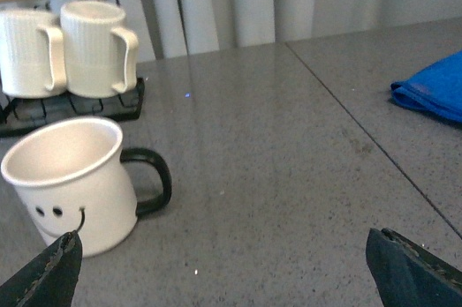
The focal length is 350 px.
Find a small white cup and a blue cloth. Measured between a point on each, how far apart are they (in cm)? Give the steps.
Small white cup: pixel (27, 33), depth ≈ 41.1 cm
Blue cloth: pixel (435, 89), depth ≈ 39.5 cm
Gap in the image plane ≈ 47.4 cm
Depth gap = 41.1 - 39.5 = 1.6 cm
Straight-line distance = sqrt(gap in the image plane^2 + depth gap^2) = sqrt(47.4^2 + 1.6^2) = 47.4 cm
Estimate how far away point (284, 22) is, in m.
0.671
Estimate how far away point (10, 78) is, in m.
0.435
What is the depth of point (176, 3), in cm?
65.1
